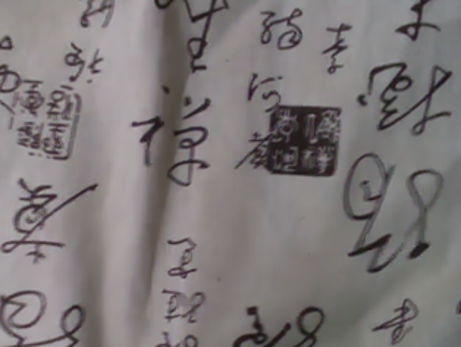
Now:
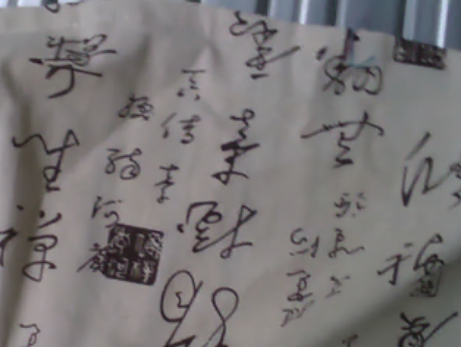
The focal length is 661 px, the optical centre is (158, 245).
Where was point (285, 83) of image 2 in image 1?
out of view
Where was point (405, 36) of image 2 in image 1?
out of view
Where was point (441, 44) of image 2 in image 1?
out of view
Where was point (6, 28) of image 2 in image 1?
out of view
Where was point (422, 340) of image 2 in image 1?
out of view
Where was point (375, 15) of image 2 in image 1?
out of view
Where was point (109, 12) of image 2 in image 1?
out of view
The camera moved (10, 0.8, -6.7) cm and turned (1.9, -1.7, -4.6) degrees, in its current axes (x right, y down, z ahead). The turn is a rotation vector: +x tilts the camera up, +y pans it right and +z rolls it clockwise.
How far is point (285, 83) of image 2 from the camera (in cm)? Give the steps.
Same point in image 1: out of view, so can't triangulate
Depth by eye: about 36.8 cm
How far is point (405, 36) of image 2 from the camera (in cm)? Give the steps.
Same point in image 1: out of view, so can't triangulate
Depth by eye: about 37.3 cm
